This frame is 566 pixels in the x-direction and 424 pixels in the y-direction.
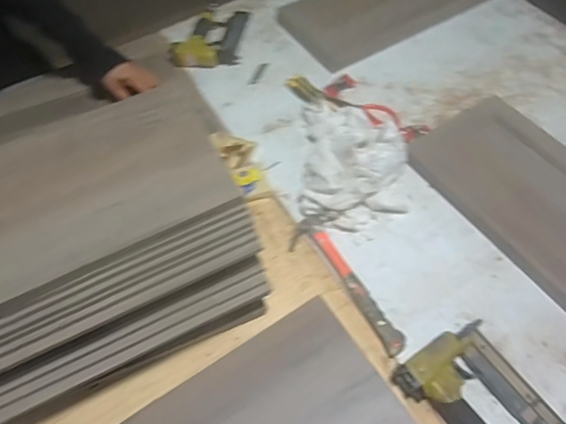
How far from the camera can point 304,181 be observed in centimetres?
85.2

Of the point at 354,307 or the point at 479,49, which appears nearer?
the point at 354,307

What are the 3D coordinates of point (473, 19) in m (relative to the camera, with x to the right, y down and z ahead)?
(0.463, -0.468, 1.102)

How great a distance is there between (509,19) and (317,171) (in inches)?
27.99

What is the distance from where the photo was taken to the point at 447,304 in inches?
27.84

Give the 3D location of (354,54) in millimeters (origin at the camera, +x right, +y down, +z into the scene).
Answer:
(176, -382, 1118)

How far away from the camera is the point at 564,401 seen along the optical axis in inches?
24.05

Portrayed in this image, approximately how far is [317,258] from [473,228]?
0.901 feet

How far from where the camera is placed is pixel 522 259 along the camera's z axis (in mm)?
722

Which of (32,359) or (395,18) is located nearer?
(32,359)

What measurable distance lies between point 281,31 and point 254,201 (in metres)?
0.529

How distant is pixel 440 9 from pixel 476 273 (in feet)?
2.401

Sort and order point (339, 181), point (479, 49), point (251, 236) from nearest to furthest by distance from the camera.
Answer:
1. point (251, 236)
2. point (339, 181)
3. point (479, 49)

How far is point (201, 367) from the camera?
2.315 ft

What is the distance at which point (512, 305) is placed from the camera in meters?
0.690

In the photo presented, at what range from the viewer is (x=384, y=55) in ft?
3.372

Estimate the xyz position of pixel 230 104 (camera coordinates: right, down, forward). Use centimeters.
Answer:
(-11.5, -24.5, 106.3)

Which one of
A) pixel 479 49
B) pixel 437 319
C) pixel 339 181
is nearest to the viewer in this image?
pixel 437 319

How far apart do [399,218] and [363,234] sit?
74mm

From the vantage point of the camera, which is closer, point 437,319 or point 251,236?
point 251,236

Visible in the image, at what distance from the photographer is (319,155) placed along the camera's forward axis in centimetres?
84.2

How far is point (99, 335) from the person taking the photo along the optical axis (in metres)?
0.625

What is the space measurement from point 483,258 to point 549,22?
731 mm
